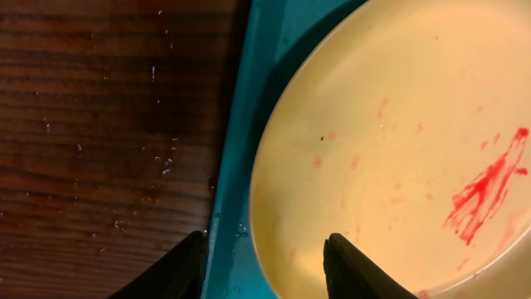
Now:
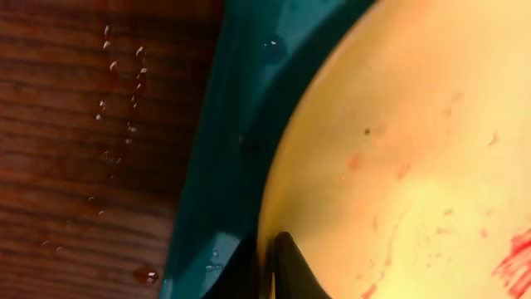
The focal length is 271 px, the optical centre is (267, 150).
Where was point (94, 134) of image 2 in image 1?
[150, 142]
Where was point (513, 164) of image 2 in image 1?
[458, 142]
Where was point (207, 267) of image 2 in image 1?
[236, 235]
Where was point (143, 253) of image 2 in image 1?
[188, 228]
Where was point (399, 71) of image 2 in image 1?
[366, 82]
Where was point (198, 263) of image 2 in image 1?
[228, 233]
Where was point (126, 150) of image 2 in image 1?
[173, 152]
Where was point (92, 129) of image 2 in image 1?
[148, 139]
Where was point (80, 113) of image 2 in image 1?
[140, 128]
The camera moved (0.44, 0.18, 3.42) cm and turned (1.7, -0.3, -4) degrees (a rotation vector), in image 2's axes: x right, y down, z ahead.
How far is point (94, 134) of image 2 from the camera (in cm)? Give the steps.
Match in image 1: (150, 142)
Lens distortion: small
With the camera's turn undone = (150, 142) rotated by (-1.7, 0.3, 4) degrees = (152, 142)
Disparity in x = 152 - 94 = 58 px
Pixels from centre = 152 - 267 = -115 px
Depth = (focal length × move right - pixels from centre × move ahead) / disparity = (271 × 0.44 - (-115) × 3.42) / 58 = (119.24 - (-393.3)) / 58 = 512.54 / 58 = 8.8 cm
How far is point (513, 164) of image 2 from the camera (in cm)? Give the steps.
Match in image 1: (458, 142)
Lens distortion: small
With the camera's turn undone = (458, 142) rotated by (-1.7, 0.3, 4) degrees = (460, 163)
Disparity in x = 460 - 513 = -53 px
Pixels from centre = 460 - 267 = 193 px
Depth = (focal length × move right - pixels from centre × move ahead) / disparity = (271 × 0.44 - 193 × 3.42) / (-53) = (119.24 - 660.06) / (-53) = -540.82 / (-53) = 10.2 cm
